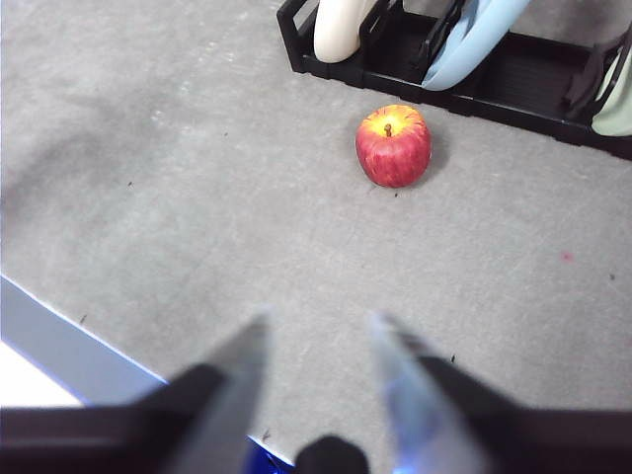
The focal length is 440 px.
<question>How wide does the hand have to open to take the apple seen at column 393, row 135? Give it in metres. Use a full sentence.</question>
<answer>Measured across, the apple seen at column 393, row 135 comes to 0.067 metres.</answer>
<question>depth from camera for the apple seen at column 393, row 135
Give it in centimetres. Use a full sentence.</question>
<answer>Relative to the camera, the apple seen at column 393, row 135 sits at a depth of 39.7 centimetres.</answer>
